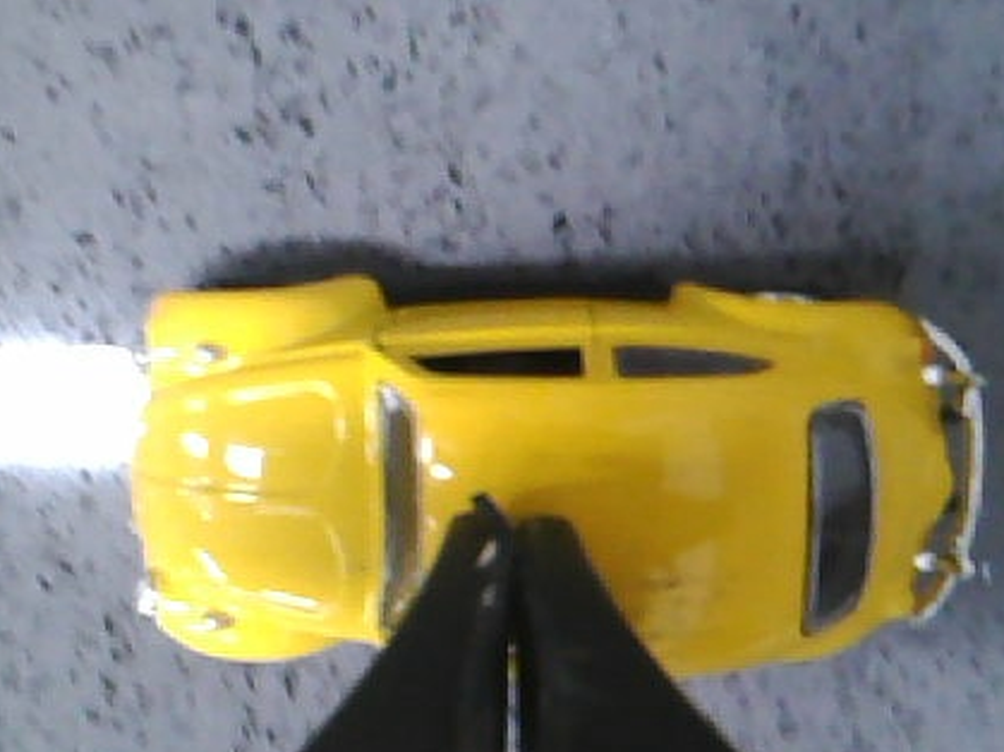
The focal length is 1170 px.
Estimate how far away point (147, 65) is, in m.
0.155
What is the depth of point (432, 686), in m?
0.082
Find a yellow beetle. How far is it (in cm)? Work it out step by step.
Position in the image: (763, 461)
Endpoints: (135, 464), (978, 488)
Apparent span = sqrt((978 - 135)^2 + (488 - 464)^2) = 843 px
Physical span: about 9.9 cm
Distance from the camera = focal length * physical span / apparent span = 1170 * 9.9 / 843 = 13.7 cm
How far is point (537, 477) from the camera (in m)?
0.126
